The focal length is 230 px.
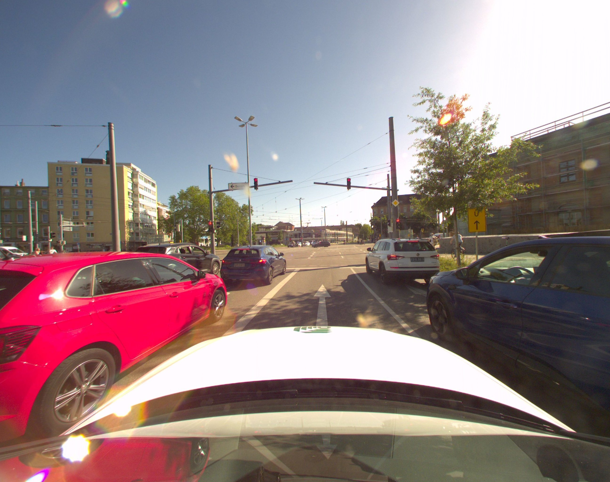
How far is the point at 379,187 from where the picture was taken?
57.1 feet

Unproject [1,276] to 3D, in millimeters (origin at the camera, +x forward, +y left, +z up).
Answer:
(1808, 2438, -291)

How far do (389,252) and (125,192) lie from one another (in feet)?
244

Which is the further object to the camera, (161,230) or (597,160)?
(161,230)

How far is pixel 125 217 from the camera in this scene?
5951 cm

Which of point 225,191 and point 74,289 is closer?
point 74,289

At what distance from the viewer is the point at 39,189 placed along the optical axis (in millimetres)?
55050

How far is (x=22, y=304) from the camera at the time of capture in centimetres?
173

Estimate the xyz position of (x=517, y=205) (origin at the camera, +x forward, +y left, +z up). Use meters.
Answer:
(30.19, -27.49, 4.48)

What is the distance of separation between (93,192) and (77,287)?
77035 mm

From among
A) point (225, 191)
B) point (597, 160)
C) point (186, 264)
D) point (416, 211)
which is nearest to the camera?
point (186, 264)

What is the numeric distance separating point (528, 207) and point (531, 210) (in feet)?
1.89

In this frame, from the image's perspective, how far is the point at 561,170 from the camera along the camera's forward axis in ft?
98.8

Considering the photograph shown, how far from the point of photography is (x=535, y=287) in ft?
6.69

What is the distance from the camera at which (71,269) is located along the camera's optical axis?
210 centimetres

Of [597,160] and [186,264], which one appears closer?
[186,264]

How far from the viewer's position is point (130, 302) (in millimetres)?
2476

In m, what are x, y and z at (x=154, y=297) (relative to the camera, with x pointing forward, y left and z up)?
(2.80, 1.89, -0.70)

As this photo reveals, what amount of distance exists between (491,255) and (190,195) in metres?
79.3

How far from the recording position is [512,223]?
101ft

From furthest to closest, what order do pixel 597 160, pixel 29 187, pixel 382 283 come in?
1. pixel 29 187
2. pixel 597 160
3. pixel 382 283

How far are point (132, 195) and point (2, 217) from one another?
84.0 feet

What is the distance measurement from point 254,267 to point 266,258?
0.59m
